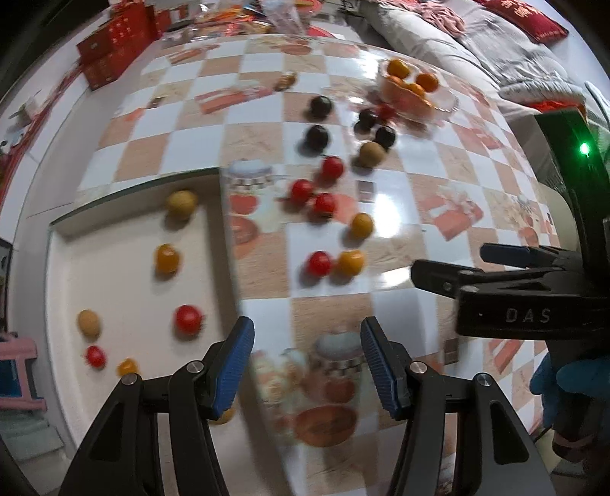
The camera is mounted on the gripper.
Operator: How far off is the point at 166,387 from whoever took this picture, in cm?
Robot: 6.5 centimetres
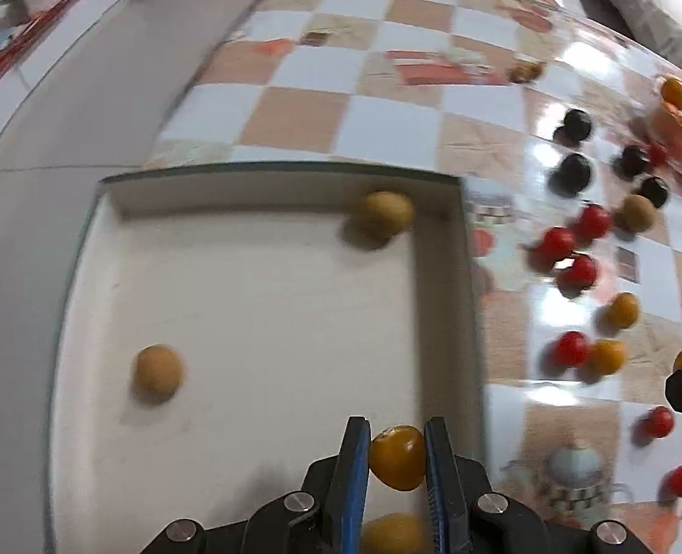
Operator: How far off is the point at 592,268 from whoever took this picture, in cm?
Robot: 19.2 centimetres
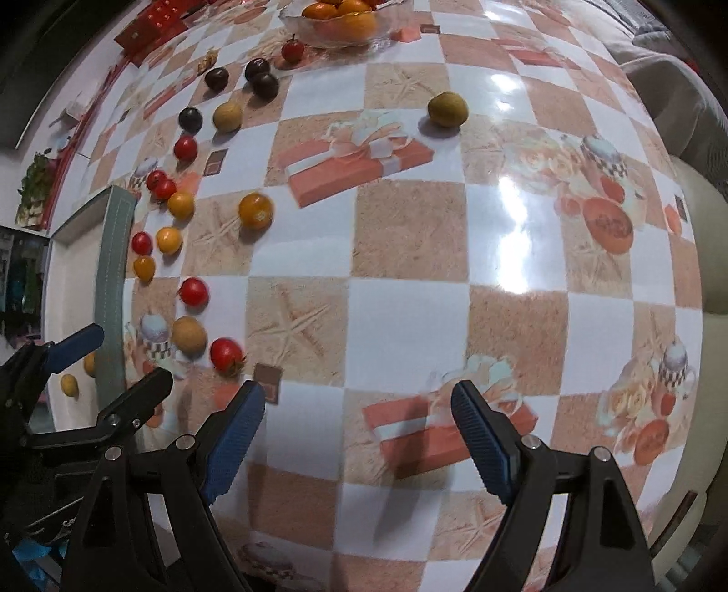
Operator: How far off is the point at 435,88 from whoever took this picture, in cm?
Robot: 15.6 centimetres
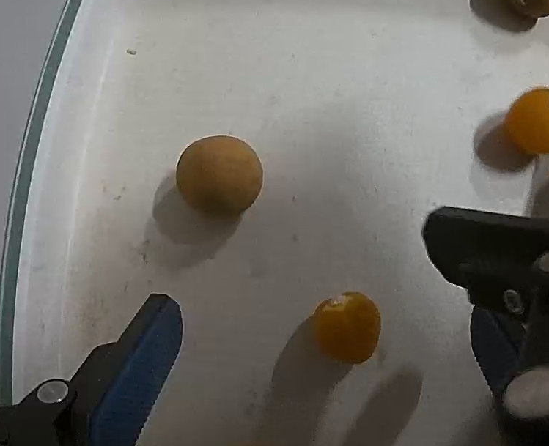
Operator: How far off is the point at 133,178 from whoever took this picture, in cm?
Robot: 15.2 centimetres
